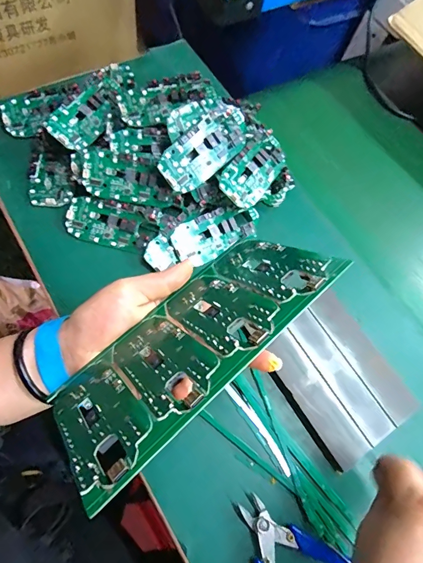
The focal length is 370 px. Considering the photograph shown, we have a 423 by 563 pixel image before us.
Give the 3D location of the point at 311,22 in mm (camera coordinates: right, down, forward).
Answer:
(177, -460, 664)

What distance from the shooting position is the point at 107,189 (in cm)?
37.0

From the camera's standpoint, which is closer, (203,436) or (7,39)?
(203,436)

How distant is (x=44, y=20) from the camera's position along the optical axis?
0.53 m

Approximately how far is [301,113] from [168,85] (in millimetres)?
297

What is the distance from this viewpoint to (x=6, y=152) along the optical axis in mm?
398

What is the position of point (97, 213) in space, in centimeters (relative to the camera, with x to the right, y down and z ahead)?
(-11.4, -6.9, 37.5)

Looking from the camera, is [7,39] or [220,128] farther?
[7,39]

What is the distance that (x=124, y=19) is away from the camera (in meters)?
0.59

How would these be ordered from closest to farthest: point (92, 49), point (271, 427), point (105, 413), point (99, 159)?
point (105, 413) → point (271, 427) → point (99, 159) → point (92, 49)

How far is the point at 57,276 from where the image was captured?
0.37 m

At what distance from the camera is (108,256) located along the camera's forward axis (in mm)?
373

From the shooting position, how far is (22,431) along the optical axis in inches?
17.12

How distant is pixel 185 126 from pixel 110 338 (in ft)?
0.71

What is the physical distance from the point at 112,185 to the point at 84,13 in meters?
0.36

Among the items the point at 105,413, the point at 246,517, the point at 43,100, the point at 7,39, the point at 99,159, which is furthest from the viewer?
the point at 7,39

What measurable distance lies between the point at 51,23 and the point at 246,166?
39.6 centimetres

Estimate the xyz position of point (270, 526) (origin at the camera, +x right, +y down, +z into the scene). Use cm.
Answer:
(4.6, 19.1, 29.1)

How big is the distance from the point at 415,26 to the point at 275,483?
568 mm

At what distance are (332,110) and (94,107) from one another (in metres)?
0.39

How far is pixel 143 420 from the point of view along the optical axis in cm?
19.7

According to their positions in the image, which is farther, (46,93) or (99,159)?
(46,93)

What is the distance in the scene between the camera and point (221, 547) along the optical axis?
0.971 ft
